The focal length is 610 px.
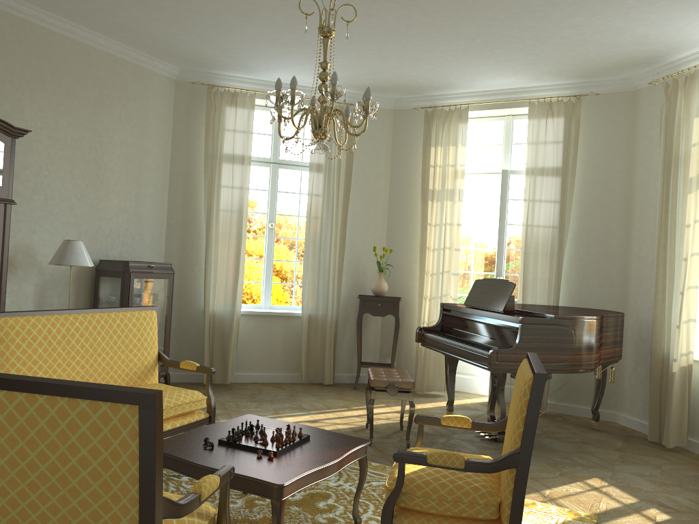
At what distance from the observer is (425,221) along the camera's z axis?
732 cm

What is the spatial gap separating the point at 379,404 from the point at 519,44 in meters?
3.86

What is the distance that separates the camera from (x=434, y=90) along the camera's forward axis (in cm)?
715

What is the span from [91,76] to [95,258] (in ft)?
5.98

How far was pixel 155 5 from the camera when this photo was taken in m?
5.18

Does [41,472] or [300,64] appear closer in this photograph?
[41,472]

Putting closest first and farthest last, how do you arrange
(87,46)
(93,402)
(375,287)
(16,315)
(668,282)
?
(93,402), (16,315), (668,282), (87,46), (375,287)

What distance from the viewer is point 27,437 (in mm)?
1807

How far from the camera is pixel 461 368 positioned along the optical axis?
7490mm

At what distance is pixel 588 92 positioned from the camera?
6.58 m

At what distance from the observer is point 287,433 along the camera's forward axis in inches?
127

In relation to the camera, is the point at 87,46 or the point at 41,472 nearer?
the point at 41,472

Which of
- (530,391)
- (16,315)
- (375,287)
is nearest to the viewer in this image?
(530,391)

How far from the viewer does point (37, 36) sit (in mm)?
5503

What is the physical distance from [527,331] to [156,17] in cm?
422

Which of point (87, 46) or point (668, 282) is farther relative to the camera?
point (87, 46)

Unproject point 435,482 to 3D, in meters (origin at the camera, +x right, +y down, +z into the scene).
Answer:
(0.37, 0.96, 2.63)

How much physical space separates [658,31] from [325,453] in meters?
4.45

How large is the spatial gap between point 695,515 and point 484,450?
159 cm

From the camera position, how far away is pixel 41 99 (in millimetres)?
5567

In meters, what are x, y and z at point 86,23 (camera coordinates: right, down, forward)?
(-2.48, -2.25, 5.70)

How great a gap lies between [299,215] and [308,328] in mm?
1454

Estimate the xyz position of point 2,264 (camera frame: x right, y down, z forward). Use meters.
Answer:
(-2.77, 0.02, 4.83)
